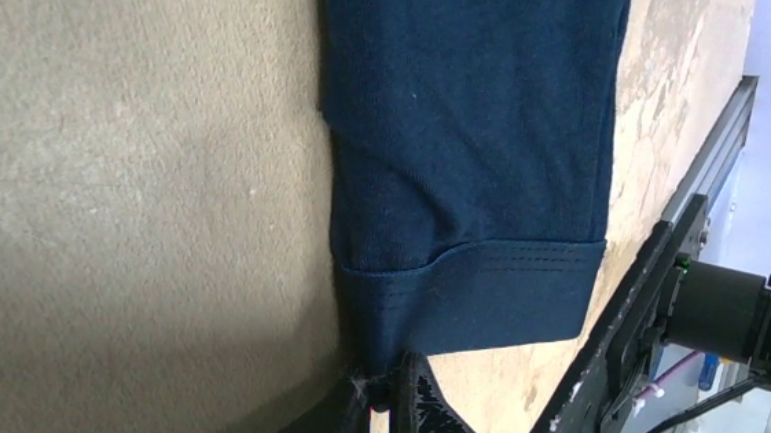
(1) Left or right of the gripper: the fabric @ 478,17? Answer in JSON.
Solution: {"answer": "right"}
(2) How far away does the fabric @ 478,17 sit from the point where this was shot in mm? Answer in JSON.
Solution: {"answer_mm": 116}
